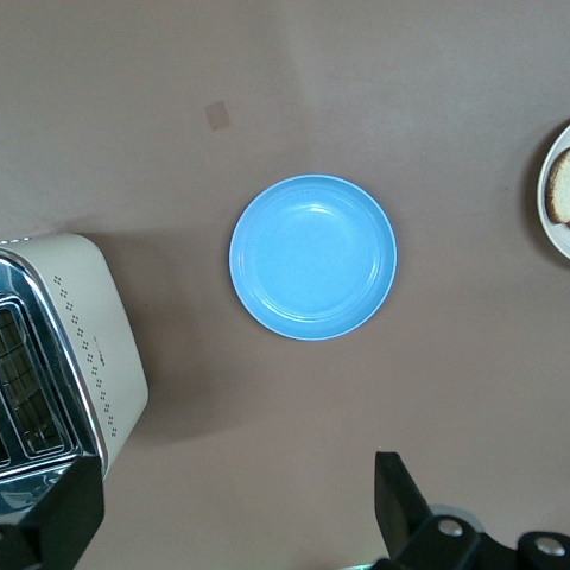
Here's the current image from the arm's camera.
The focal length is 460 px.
Does the gripper have to shift right to be in line with the blue plate at pixel (312, 246), which stays put? Yes or no? Answer: yes
If we want the gripper farther from the toaster, do we nudge it right or left? Answer: right
As seen in this image, should the gripper go down or up to get clear of the toaster? Answer: down
